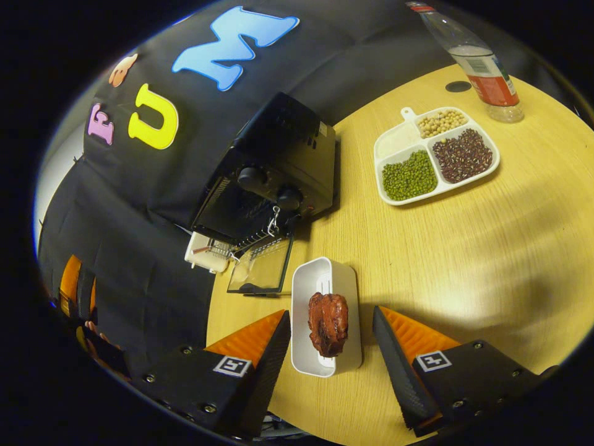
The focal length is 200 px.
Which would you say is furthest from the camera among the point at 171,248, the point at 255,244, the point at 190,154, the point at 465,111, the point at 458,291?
the point at 171,248

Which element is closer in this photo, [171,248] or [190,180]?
[190,180]

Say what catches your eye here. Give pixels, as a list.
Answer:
- roast-meat tray (325, 272)

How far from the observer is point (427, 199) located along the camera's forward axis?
17.1 centimetres

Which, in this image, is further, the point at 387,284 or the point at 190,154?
the point at 190,154

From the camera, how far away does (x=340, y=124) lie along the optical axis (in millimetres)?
411

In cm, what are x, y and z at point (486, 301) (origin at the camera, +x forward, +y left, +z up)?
(8.7, -14.1, -7.0)

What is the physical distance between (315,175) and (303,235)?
0.413 feet

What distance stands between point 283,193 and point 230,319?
509mm

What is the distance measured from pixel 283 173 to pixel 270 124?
98mm

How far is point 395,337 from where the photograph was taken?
3.42 inches

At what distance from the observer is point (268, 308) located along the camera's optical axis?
360 mm

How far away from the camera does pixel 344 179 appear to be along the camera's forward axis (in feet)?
1.029

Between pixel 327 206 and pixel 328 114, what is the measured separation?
30.1 centimetres

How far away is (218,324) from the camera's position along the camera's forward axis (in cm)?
64.4

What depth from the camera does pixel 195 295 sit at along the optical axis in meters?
1.184

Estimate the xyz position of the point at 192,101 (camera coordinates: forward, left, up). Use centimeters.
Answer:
(44.6, 35.2, 42.8)

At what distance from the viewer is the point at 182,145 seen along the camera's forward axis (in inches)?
23.62
